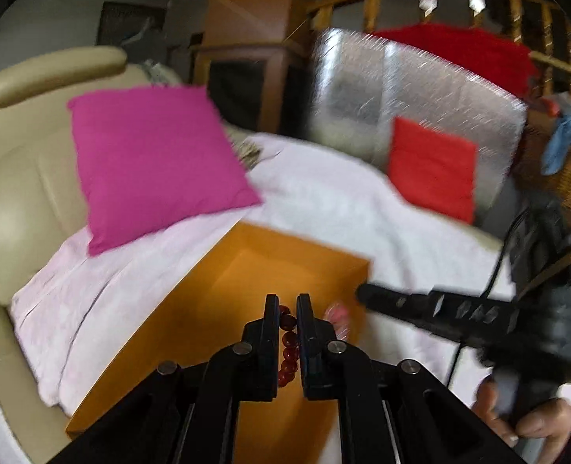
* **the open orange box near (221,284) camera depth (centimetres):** 32
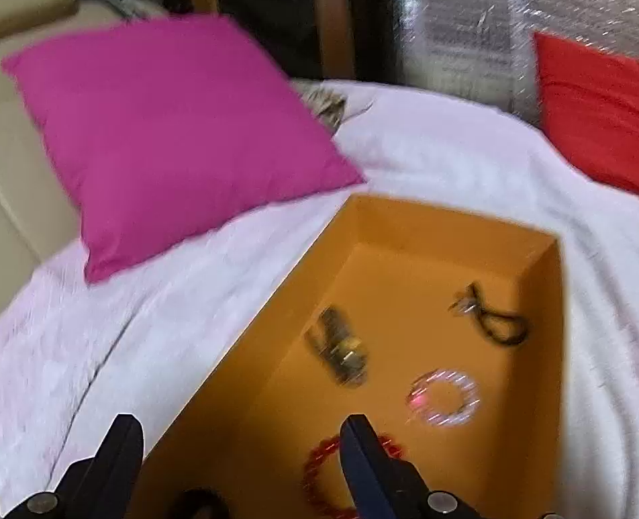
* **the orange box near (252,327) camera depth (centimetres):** 26
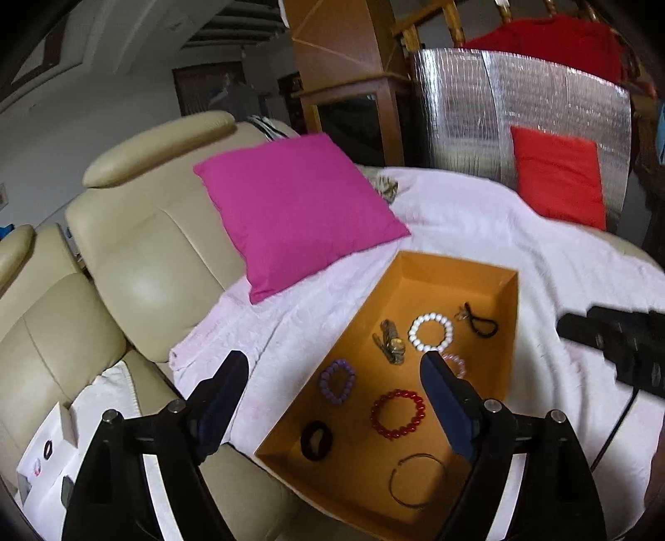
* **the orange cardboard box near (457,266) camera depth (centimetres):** 36
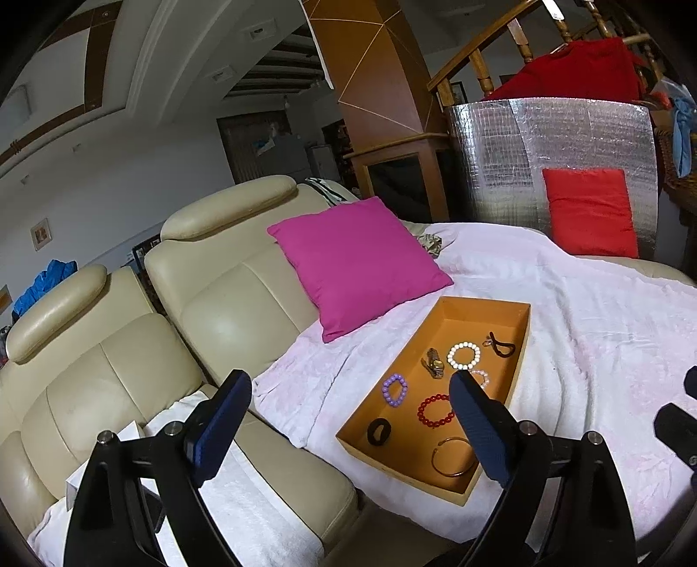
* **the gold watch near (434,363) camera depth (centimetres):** 45
